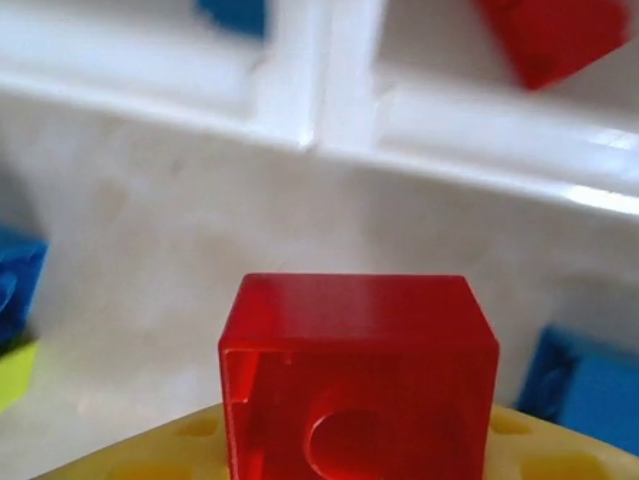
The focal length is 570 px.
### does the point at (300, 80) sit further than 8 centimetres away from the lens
yes

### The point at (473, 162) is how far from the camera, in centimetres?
Approximately 13.8 centimetres.

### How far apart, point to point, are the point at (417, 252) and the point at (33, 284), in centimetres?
Approximately 12.4 centimetres.

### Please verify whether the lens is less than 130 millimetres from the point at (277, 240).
no

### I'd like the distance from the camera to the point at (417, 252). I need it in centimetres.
That's 17.6 centimetres.

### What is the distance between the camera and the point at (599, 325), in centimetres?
Roughly 17.4 centimetres from the viewpoint.

